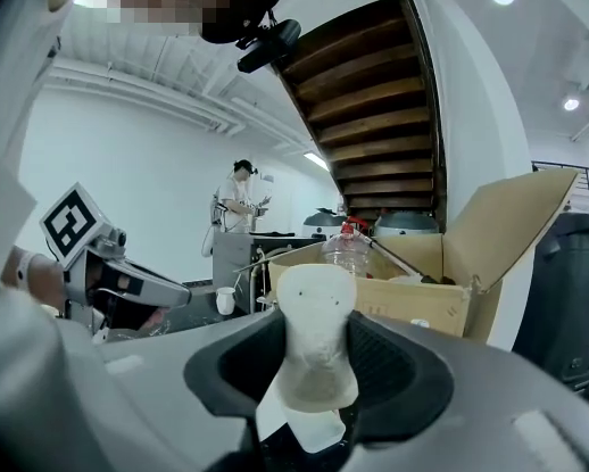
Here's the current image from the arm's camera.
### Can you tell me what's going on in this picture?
A gripper with black jaws holds a pale, rounded object in a white-walled room with an open cardboard box, a wooden staircase and a person standing in the background.

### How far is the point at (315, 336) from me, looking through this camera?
Approximately 0.09 m.

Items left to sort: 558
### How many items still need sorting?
558 items

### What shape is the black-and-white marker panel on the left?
Square

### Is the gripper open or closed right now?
Closed around a pale object

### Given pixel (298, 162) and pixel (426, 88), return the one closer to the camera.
Pixel (426, 88).

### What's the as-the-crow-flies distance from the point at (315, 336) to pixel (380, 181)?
Approximately 2.26 m.

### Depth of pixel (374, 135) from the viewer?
Approximately 1.49 m.

